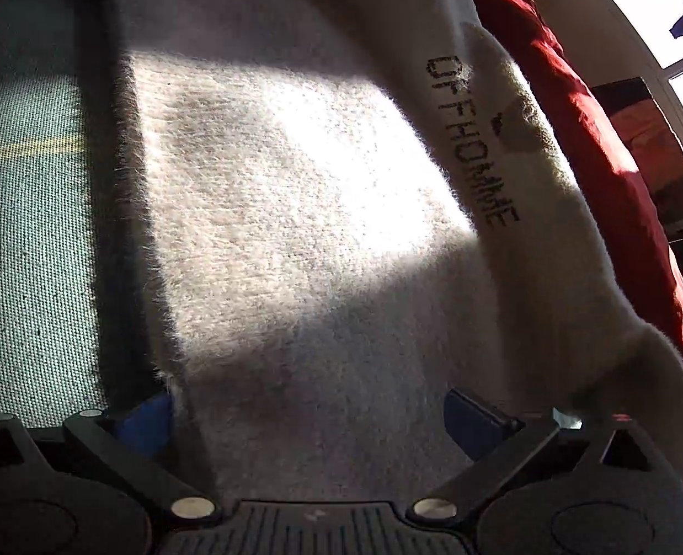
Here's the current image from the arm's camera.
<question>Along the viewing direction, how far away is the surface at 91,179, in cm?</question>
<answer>12.2</answer>
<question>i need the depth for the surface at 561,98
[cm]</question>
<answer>65.9</answer>
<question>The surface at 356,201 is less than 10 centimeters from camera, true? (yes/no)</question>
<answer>No</answer>
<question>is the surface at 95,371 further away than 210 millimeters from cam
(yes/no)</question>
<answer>No</answer>
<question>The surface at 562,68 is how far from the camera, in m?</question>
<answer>0.671</answer>
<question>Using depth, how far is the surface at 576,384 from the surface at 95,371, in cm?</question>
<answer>30.0</answer>
